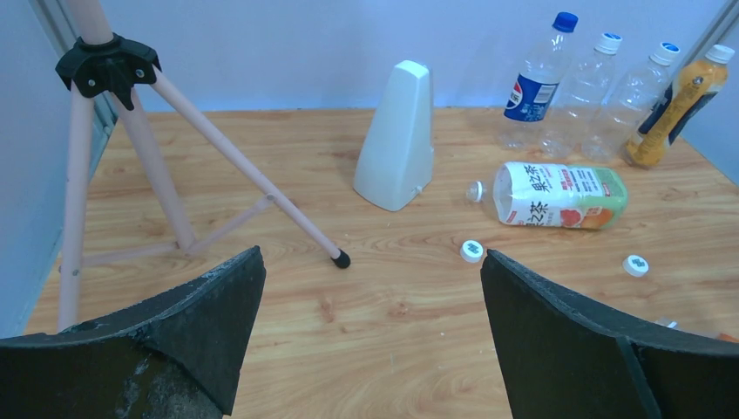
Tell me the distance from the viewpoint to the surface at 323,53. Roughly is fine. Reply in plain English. The distance between the camera and the surface at 323,53 comes out to 67 cm.
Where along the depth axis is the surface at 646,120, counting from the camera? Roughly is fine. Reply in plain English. Measured from the camera, the surface at 646,120 is 67 cm away.
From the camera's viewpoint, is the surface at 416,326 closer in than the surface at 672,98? yes
